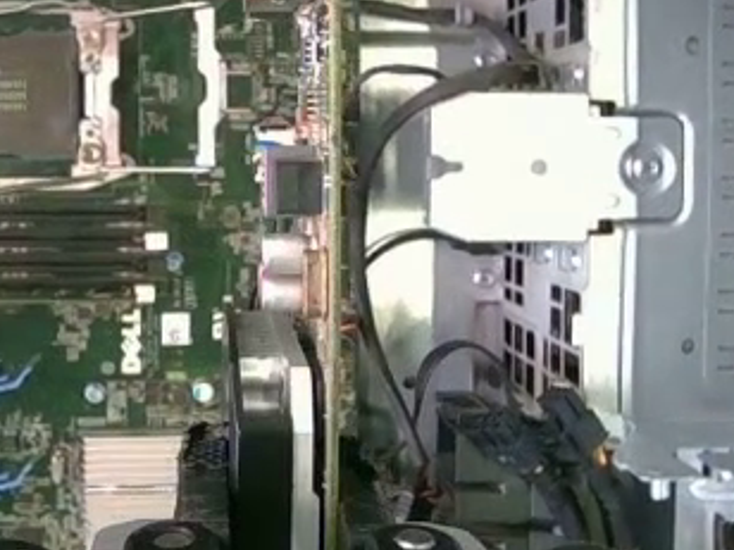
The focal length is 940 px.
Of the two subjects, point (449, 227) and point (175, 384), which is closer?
point (449, 227)

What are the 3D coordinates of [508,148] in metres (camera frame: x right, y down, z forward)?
(0.045, -0.042, 0.313)

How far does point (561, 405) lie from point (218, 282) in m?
0.143

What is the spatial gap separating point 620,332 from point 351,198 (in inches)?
4.55

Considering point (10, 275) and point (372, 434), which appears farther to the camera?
point (372, 434)

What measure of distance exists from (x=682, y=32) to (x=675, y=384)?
4.60 inches

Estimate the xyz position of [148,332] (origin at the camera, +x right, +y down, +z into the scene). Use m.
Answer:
(-0.089, 0.023, 0.378)

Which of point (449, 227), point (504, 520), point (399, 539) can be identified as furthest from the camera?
point (504, 520)

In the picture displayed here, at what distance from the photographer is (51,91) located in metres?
0.356

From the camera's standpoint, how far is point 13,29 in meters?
0.352

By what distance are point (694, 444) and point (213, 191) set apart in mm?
194

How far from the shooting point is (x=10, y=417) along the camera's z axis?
37.2 cm

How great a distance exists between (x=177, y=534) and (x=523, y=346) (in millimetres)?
292

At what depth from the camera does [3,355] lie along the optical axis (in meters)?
0.368

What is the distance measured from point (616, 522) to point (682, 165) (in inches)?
4.68

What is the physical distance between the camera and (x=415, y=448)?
389mm

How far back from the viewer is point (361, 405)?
1.319ft

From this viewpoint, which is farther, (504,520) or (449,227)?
(504,520)

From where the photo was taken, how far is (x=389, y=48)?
393 millimetres

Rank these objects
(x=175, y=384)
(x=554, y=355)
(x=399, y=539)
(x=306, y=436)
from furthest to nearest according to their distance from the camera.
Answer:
(x=175, y=384) → (x=554, y=355) → (x=306, y=436) → (x=399, y=539)

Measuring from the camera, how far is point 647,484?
0.328m

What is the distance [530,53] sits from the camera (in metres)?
0.368

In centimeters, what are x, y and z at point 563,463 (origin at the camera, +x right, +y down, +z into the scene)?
(6.4, 6.2, 33.0)
